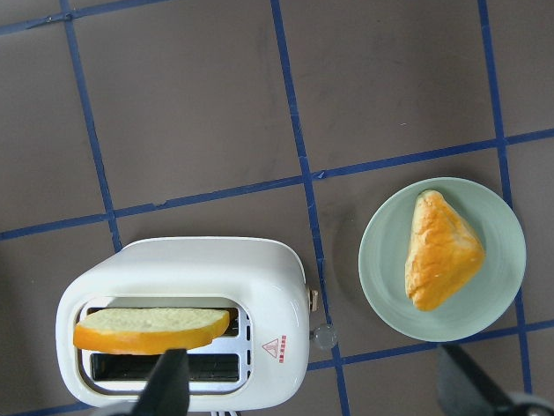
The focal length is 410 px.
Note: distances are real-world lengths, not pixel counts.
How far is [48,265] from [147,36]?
30.7 cm

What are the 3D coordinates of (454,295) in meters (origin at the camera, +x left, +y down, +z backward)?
(-0.217, 0.108, -0.502)

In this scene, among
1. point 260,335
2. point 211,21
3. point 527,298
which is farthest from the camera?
point 527,298

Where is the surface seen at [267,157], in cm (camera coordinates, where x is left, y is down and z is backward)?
(1.2, -6.1, -49.5)

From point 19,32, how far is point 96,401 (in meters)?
0.422

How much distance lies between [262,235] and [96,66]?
28.2 centimetres

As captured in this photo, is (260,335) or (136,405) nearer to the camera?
(136,405)

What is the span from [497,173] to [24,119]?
0.575 metres

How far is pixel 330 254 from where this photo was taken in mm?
507

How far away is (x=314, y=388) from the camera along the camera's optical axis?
0.527 metres

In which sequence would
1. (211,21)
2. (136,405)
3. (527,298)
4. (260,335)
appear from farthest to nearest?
1. (527,298)
2. (211,21)
3. (260,335)
4. (136,405)

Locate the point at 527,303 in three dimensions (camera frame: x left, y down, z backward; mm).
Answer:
(-314, 120, -511)

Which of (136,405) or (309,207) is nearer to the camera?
(136,405)

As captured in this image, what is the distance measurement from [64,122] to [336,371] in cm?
45.7

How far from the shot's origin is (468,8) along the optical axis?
1.548 feet

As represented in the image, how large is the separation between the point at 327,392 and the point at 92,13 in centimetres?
54.5

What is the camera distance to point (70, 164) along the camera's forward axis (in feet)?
1.639

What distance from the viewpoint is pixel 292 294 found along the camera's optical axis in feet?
1.181

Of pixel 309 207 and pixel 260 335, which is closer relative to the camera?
pixel 260 335

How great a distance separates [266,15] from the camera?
0.476 meters

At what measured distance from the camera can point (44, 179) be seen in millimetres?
502

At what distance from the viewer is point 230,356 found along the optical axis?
0.378m

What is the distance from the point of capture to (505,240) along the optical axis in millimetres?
488
